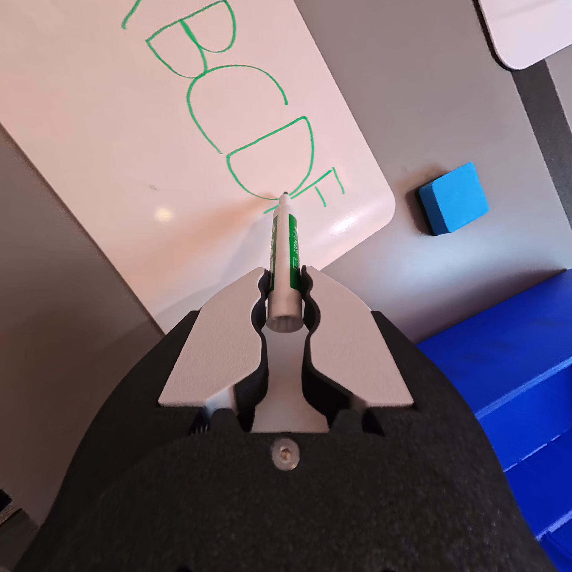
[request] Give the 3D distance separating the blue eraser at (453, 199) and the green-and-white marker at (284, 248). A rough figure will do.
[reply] Approximately 18 cm
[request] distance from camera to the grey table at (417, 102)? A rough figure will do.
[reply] Approximately 22 cm
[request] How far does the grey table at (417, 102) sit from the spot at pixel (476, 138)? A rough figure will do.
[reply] Approximately 7 cm
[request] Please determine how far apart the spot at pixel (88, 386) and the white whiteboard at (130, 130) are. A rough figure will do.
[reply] Approximately 19 cm
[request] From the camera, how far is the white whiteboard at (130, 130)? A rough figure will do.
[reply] Approximately 17 cm
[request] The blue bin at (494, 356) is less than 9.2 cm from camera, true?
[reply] No
